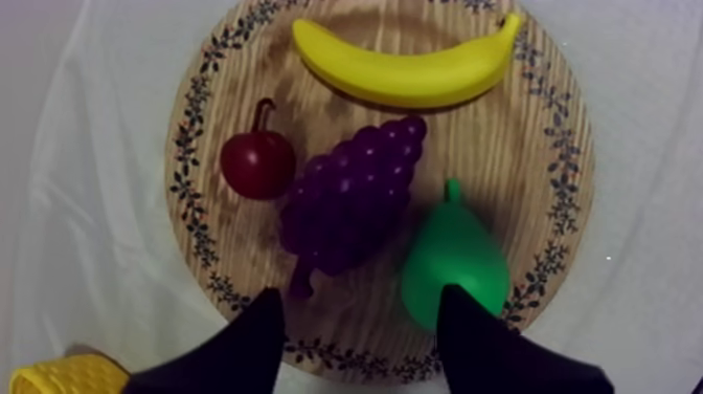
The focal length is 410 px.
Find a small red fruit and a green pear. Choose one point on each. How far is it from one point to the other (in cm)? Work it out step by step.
Small red fruit: pixel (257, 163), depth ≈ 26.2 cm
Green pear: pixel (455, 262), depth ≈ 23.1 cm
Offset in the image plane ≈ 13.7 cm
Depth offset = 26.2 − 23.1 = 3.1 cm
Distance = √(offset in the image plane² + depth offset²) = √(13.7² + 3.1²) = 14.0 cm
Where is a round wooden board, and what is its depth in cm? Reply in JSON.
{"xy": [527, 136], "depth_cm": 25.8}
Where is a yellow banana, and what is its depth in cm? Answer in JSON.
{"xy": [403, 69], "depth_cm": 25.1}
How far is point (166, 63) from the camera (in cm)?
32.6
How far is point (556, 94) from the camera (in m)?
0.247
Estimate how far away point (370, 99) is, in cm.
26.6
